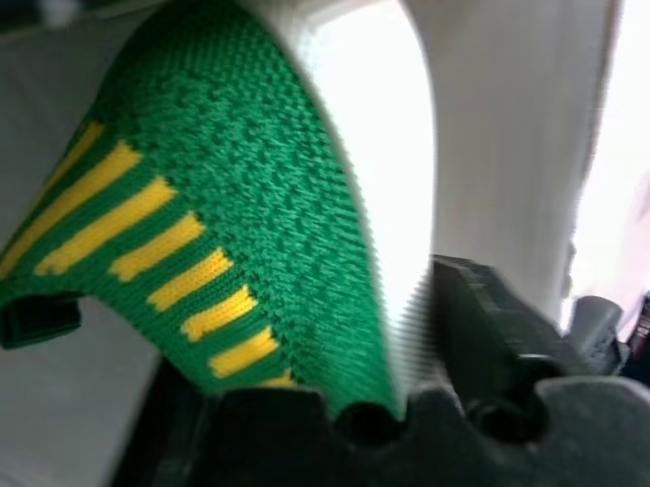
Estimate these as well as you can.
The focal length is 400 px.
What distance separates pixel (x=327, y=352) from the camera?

69 millimeters

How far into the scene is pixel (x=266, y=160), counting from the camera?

62 millimeters

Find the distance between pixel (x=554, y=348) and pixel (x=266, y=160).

57 millimeters

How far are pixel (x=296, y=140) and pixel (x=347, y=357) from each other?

38 millimeters

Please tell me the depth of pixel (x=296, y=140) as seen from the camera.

62 millimeters

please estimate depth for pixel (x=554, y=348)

67 millimeters

